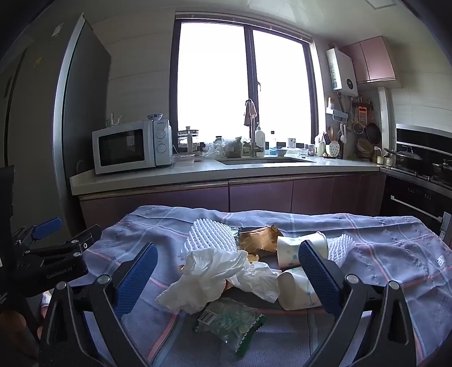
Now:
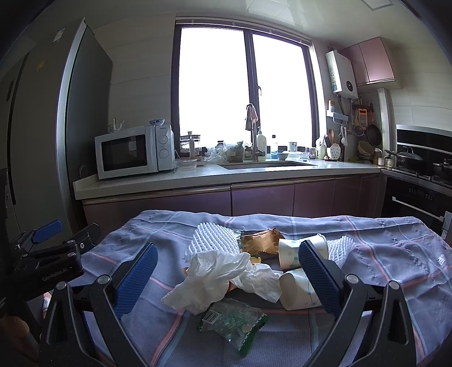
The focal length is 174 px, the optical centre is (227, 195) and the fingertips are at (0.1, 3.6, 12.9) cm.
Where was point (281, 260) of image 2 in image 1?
[280, 258]
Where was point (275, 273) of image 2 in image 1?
[273, 272]
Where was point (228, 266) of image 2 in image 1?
[224, 264]
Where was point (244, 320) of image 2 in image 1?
[241, 321]
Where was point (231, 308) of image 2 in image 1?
[228, 308]
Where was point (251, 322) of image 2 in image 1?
[248, 323]
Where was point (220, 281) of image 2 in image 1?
[216, 280]
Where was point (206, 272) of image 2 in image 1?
[202, 271]
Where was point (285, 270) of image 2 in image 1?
[284, 269]
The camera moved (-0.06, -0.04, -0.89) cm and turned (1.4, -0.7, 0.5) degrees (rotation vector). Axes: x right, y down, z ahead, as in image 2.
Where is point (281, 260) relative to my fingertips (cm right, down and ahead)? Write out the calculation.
In image 1: (280, 258)
Lens distortion: small
With the camera's turn undone = (280, 258) rotated by (-1.4, 0.7, -0.5) degrees = (283, 263)
Disparity in y = 263 − 260 = 3 px, too small to triangulate
Depth by eye ≈ 24.7 cm
Right of the camera ≈ 8.5 cm
Down from the camera ≈ 10.1 cm
From the fingertips = (right, down, depth) − fingertips = (8.5, 10.1, 24.7) − (0.1, 3.6, 12.9) = (8.4, 6.5, 11.8) cm
Would the fingertips close on that exact spot? no
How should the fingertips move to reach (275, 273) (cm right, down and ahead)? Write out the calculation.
In image 1: (273, 272)
Lens distortion: too large to triangulate
Depth by eye ≈ 21.1 cm
Right of the camera ≈ 6.5 cm
Down from the camera ≈ 10.6 cm
From the fingertips = (right, down, depth) − fingertips = (6.5, 10.6, 21.1) − (0.1, 3.6, 12.9) = (6.4, 7.0, 8.2) cm
Would the fingertips close on that exact spot? no
